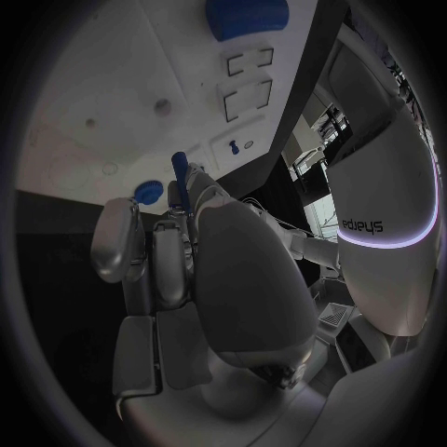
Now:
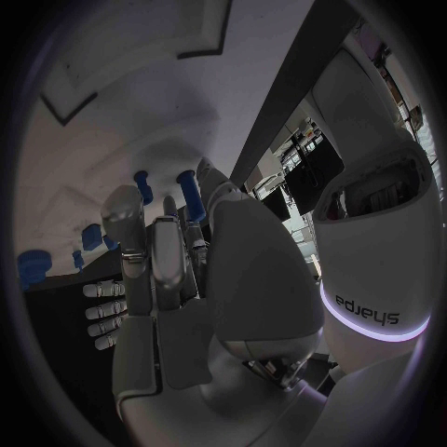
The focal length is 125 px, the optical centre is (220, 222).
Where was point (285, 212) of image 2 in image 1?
[325, 188]
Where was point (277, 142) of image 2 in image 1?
[313, 117]
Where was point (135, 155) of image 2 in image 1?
[233, 133]
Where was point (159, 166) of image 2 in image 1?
[239, 139]
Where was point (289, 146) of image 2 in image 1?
[325, 120]
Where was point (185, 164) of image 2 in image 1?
[249, 138]
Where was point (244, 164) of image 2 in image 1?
[280, 138]
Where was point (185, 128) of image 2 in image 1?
[252, 123]
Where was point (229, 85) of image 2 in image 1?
[269, 105]
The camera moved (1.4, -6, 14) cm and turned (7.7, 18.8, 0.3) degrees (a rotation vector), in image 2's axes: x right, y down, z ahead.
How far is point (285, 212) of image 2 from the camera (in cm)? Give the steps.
Same point in image 1: (325, 188)
Lens distortion: too large to triangulate
Depth by eye: about 141.2 cm
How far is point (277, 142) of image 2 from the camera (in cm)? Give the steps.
Same point in image 1: (313, 117)
Lens distortion: too large to triangulate
Depth by eye: about 88.8 cm
